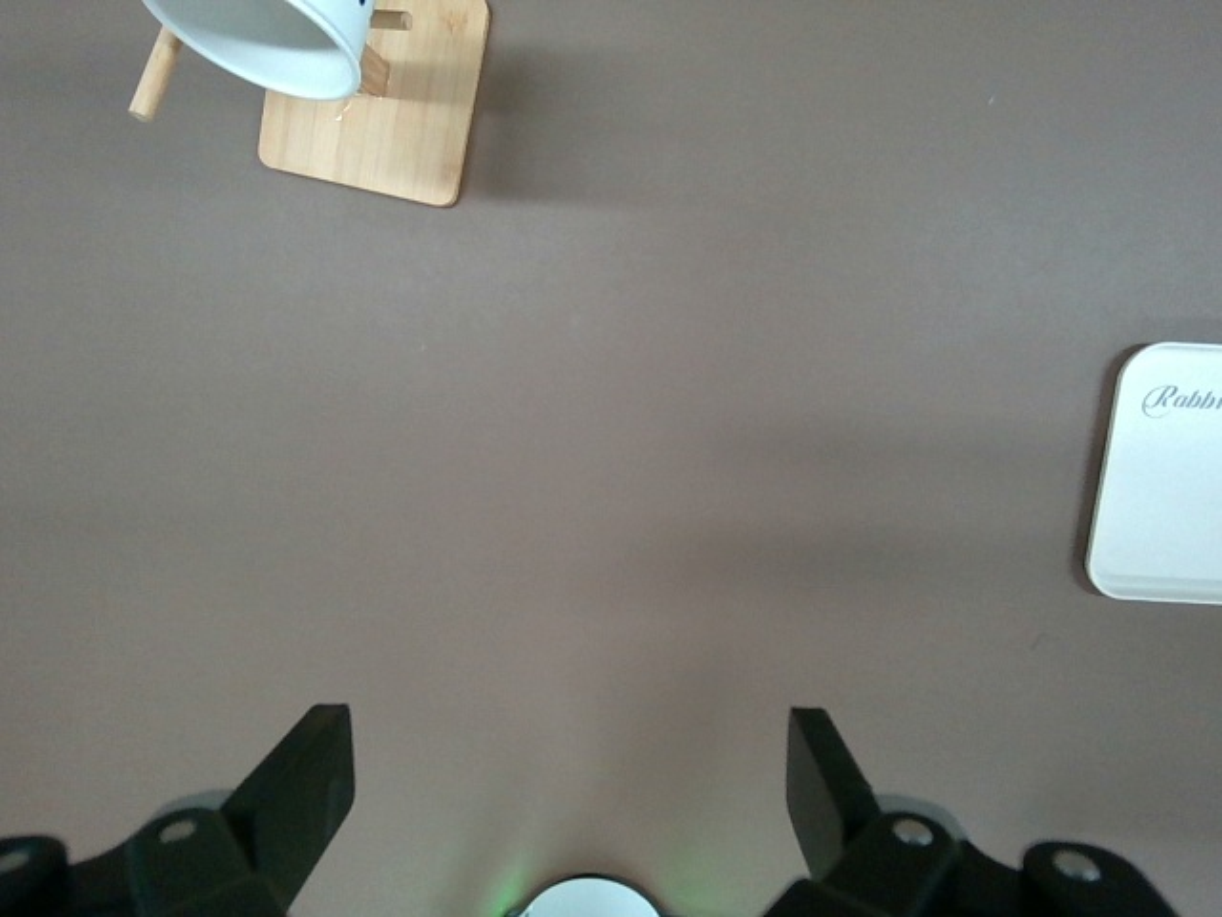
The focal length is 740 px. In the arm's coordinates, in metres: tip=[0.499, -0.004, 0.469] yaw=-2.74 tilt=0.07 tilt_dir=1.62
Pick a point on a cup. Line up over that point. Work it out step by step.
Cup: at (258, 41)
Spot straight below the gripper: (618, 454)
Offset right in the image ≈ -0.166 m
Offset up in the image ≈ 0.242 m
Image right, in the arm's axes = (cos(yaw), sin(yaw)) = (cos(-2.74), sin(-2.74)) = (-0.920, -0.391)
Image up, in the arm's axes = (-sin(yaw), cos(yaw)) = (0.391, -0.920)
Move = offset right × image right + offset up × image up = -0.166 × (-0.920, -0.391) + 0.242 × (0.391, -0.920) = (0.247, -0.158) m
Target = tip + move = (0.499, -0.004) + (0.247, -0.158) = (0.746, -0.162) m
Distance to move = √(0.247² + (-0.158)²) = 0.293 m
Already lined up (within 0.02 m)? 0.293 ≥ 0.02, so no
